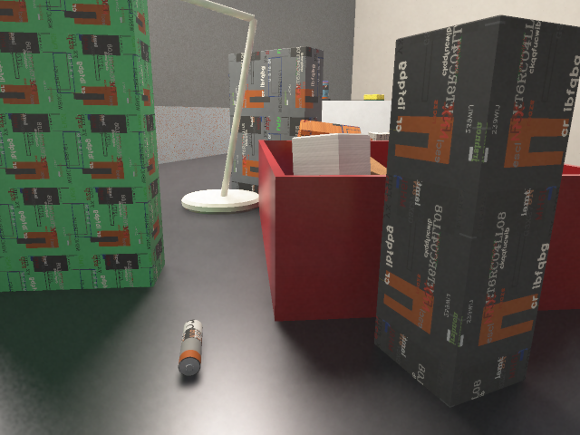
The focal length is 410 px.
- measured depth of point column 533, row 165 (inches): 8.7
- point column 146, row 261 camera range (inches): 15.5
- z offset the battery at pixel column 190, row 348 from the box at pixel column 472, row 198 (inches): 2.4
